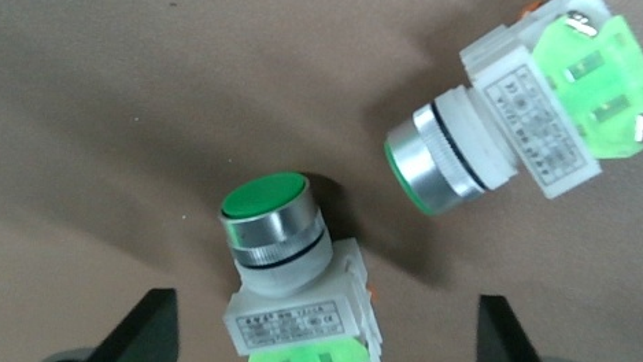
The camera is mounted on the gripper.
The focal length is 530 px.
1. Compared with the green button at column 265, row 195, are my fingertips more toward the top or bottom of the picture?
The fingertips are closer to the bottom edge than the green button at column 265, row 195.
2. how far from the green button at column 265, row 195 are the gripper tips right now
It measures 4.9 cm.
